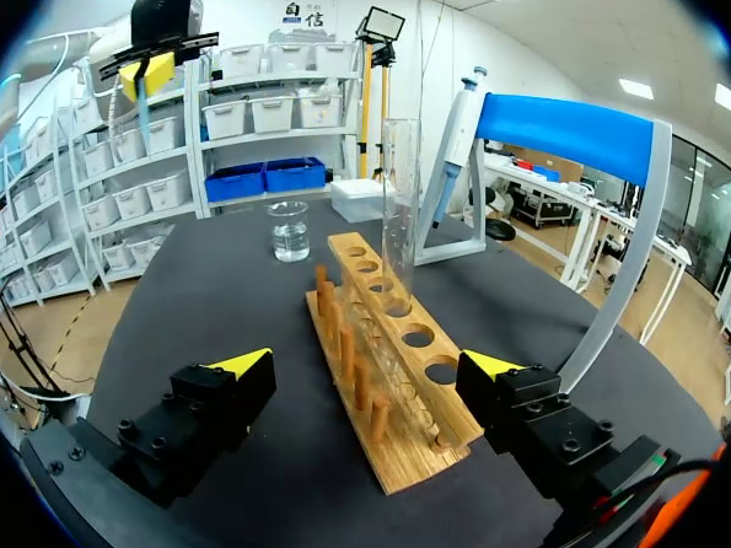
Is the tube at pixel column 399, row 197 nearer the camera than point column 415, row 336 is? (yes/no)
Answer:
yes
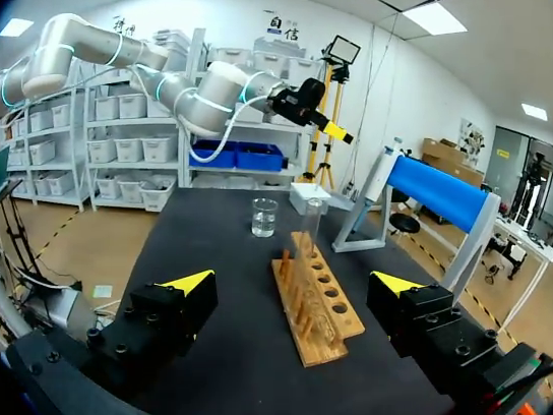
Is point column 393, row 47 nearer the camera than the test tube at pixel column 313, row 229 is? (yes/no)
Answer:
no
